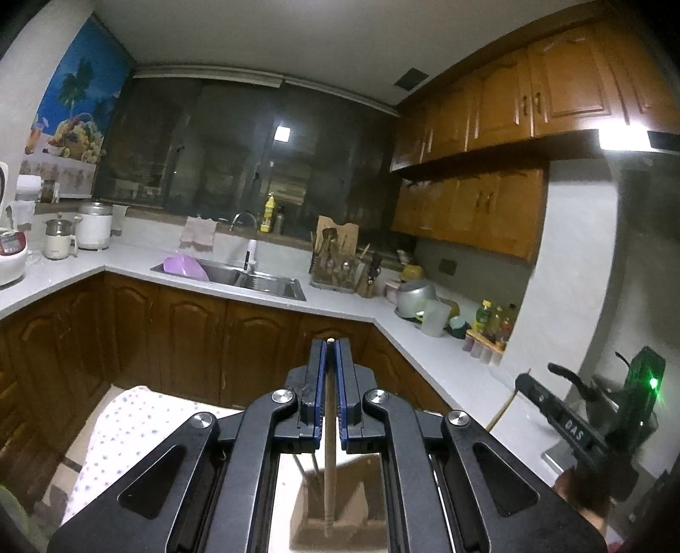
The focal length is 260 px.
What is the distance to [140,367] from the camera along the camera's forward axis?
43.49 inches

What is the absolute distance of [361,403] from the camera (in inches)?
2.97

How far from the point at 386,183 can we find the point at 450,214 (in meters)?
0.78

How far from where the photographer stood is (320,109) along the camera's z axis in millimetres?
1683

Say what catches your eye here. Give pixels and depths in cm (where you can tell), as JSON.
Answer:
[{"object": "knife-and-utensil rack", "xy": [336, 264], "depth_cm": 158.5}, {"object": "steel sink", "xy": [238, 279], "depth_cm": 139.4}, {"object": "holder", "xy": [336, 515]}, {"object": "spotted tablecloth", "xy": [123, 430]}]

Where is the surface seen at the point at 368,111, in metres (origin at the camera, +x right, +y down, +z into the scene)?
(0.326, -1.317, 1.743)

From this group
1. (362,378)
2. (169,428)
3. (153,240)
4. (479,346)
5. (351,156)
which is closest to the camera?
(362,378)

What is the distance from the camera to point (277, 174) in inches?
67.99

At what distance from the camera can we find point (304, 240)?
1721mm

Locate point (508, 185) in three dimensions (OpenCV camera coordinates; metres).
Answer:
(0.753, -0.391, 0.850)

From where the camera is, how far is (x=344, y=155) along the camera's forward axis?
70.59 inches

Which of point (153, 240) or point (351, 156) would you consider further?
point (351, 156)

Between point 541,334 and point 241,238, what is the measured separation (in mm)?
1653

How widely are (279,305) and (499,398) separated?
3.209 feet

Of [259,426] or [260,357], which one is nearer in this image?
[259,426]

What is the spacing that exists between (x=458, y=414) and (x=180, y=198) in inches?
78.49

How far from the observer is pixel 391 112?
5.675 ft

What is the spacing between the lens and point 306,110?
166.6 cm
